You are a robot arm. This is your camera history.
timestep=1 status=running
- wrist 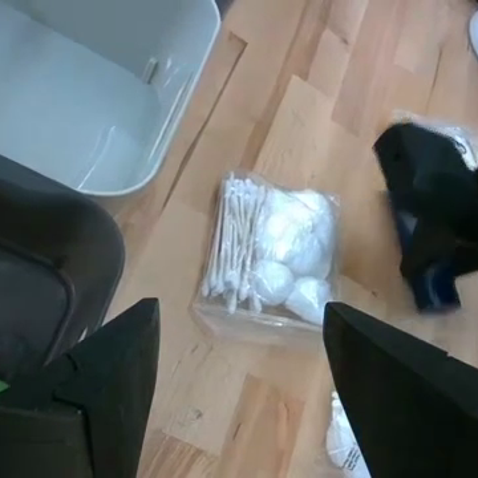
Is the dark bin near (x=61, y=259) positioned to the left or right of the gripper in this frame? Left.
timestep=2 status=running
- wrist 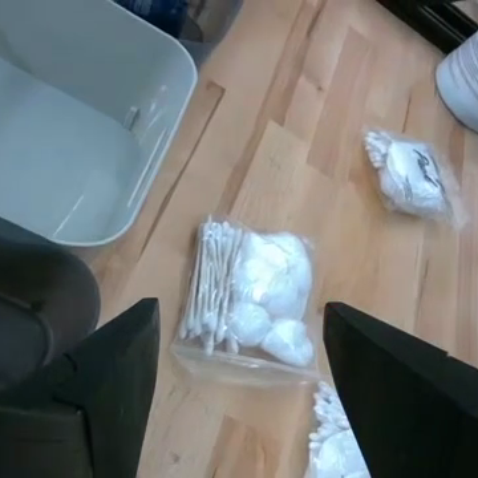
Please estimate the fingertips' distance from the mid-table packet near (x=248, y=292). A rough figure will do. Roughly 16 centimetres.
